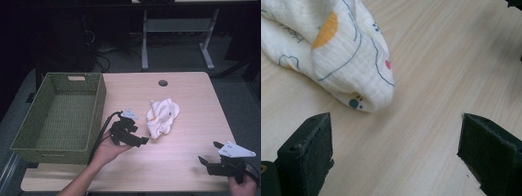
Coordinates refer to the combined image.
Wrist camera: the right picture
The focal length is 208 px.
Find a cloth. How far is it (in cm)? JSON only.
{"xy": [333, 51], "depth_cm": 15.3}
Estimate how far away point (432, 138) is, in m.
0.209
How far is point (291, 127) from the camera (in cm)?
18.3
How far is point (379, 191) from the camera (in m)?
0.176
